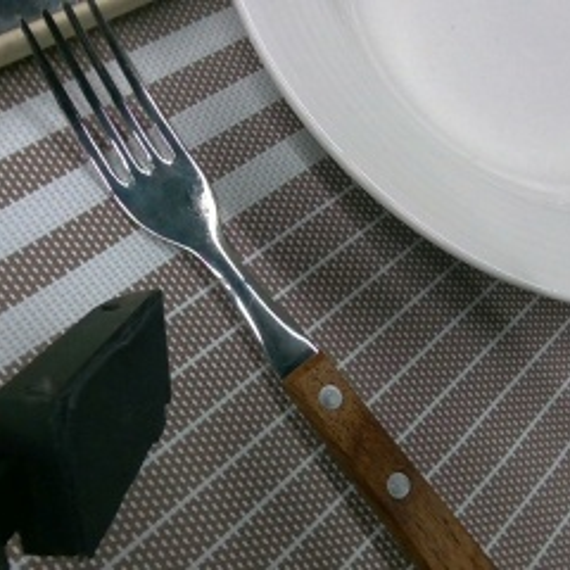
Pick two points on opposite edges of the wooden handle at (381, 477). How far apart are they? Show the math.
Physical span ≈ 1.3 cm
Endpoints: (362, 493), (405, 459)
Span in the image = √((405 − 362)² + (493 − 459)²) = 55 px
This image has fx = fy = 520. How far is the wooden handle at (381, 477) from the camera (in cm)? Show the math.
Depth = focal length × physical span / span in the image = 520 × 1.3 / 55 = 12.3 cm
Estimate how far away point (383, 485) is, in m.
0.12
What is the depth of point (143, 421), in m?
0.08
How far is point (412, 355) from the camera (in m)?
0.15
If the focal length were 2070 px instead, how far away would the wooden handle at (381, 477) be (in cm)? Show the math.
Depth = focal length × physical span / span in the image = 2070 × 1.3 / 55 = 48.9 cm
